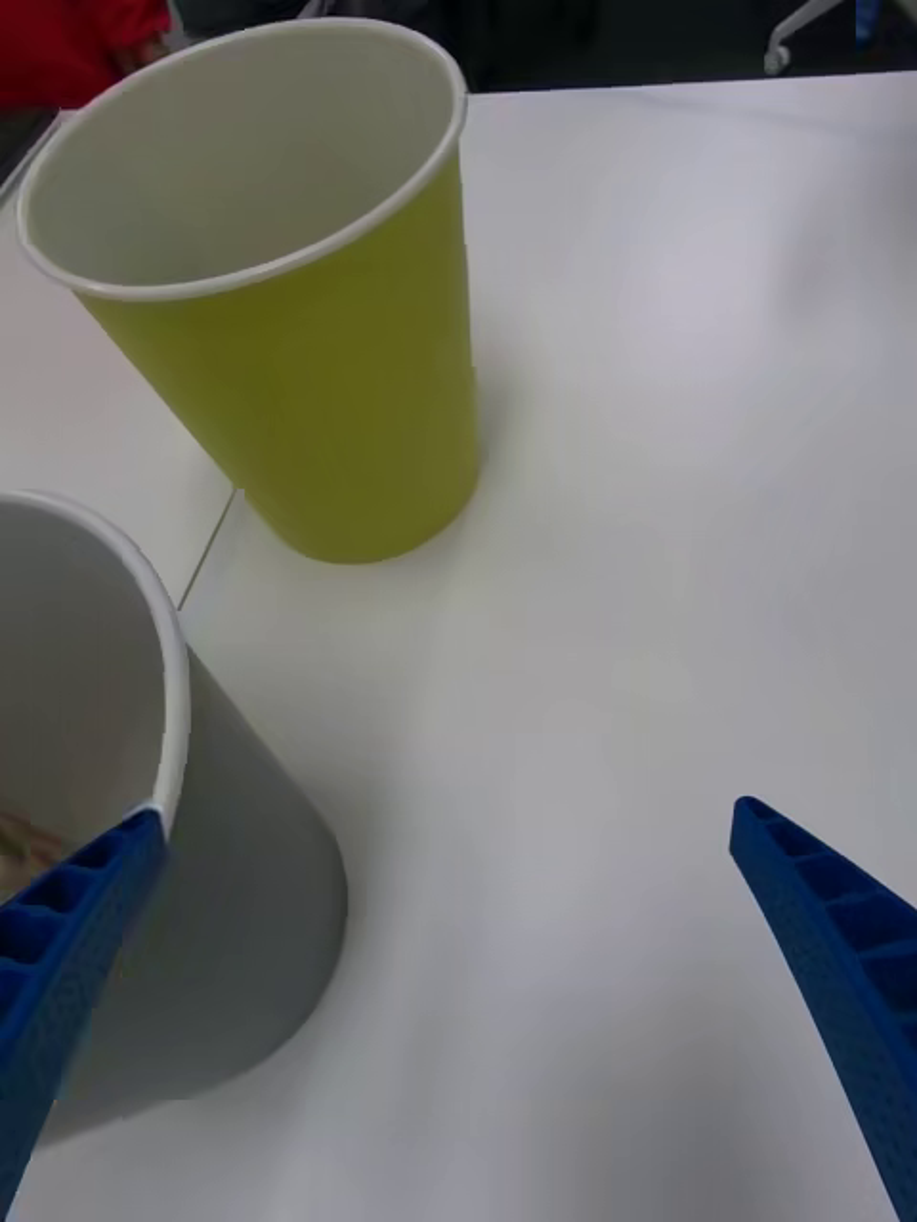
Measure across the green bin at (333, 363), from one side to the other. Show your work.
True size ≈ 17.5 cm
Edges: (80, 301), (468, 287)
Size in pixels = sqrt((468 - 80)^2 + (301 - 287)^2) = 388 px
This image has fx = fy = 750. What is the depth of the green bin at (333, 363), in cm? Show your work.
Distance = focal length * true size / size in pixels = 750 * 17.5 / 388 = 33.8 cm
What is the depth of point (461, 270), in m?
0.36
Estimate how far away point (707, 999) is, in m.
0.34
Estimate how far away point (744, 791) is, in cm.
37.5
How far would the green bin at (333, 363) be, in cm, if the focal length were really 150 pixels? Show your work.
Distance = focal length * true size / size in pixels = 150 * 17.5 / 388 = 6.8 cm
